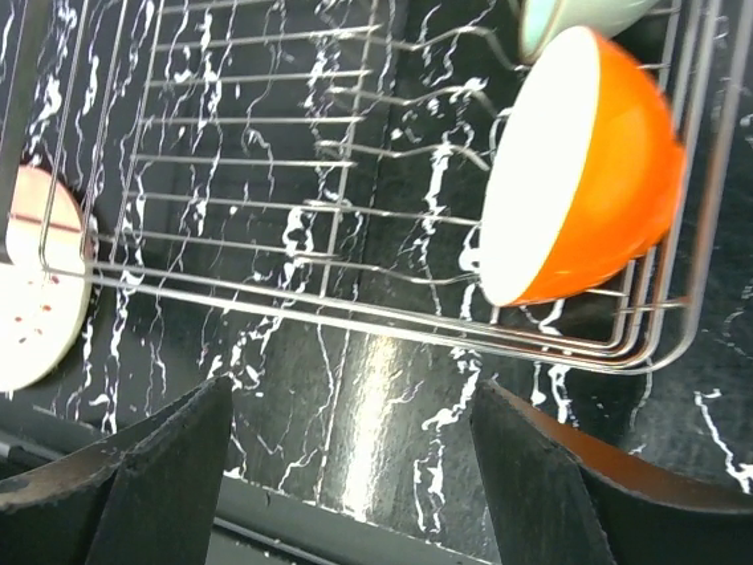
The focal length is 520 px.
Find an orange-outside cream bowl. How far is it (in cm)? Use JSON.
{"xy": [590, 159], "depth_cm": 17.6}
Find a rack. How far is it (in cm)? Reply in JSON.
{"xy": [257, 206], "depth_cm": 38.9}
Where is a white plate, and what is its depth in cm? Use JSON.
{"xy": [9, 318], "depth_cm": 48.4}
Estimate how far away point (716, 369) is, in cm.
26.6
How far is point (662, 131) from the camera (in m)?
0.190
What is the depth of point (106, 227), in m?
0.452
